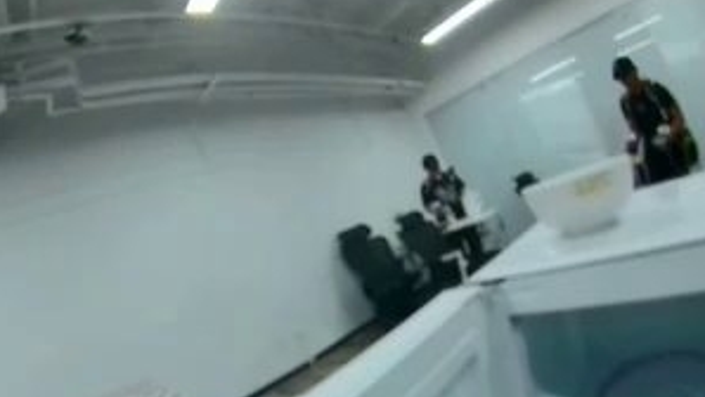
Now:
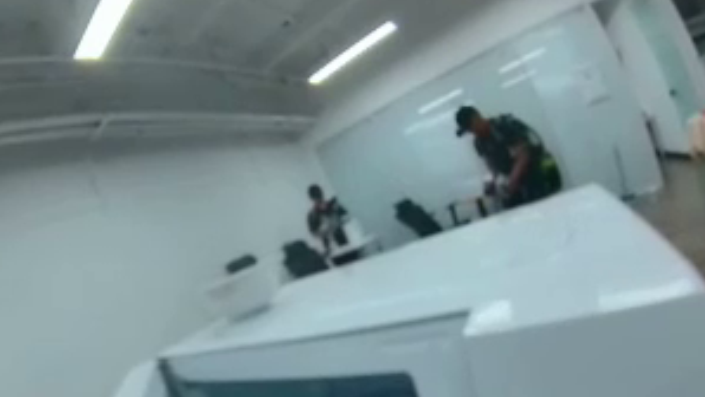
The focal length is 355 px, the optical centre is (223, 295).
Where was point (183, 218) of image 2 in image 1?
[291, 185]
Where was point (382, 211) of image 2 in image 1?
[500, 184]
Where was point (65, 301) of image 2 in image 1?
[171, 265]
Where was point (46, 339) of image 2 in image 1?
[151, 302]
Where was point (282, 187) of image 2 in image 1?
[393, 157]
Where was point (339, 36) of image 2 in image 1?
out of view
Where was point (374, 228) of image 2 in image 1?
[494, 201]
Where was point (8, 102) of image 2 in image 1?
[113, 65]
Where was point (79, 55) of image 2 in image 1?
[190, 9]
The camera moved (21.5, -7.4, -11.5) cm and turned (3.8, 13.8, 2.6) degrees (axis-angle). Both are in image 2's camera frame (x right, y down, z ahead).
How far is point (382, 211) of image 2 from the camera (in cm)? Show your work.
In image 1: (500, 184)
Lens distortion: too large to triangulate
Depth by eye ≈ 497.0 cm
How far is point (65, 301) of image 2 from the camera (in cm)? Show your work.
In image 1: (171, 265)
Lens distortion: too large to triangulate
Depth by eye ≈ 291.2 cm
